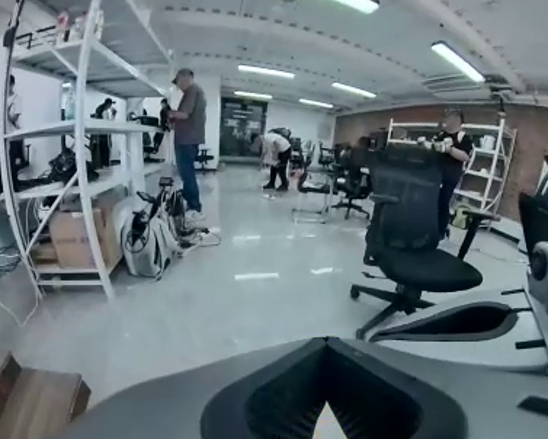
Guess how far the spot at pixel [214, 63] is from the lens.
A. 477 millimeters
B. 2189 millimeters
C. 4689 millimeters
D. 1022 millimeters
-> C
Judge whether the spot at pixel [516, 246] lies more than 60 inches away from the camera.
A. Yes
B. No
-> A
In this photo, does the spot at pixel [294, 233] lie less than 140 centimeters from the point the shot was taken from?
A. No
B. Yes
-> A
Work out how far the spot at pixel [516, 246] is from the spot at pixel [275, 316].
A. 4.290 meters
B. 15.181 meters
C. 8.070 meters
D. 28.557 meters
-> A
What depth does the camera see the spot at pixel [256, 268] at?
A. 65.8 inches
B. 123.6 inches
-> A
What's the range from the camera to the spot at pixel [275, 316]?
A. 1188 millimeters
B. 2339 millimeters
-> A
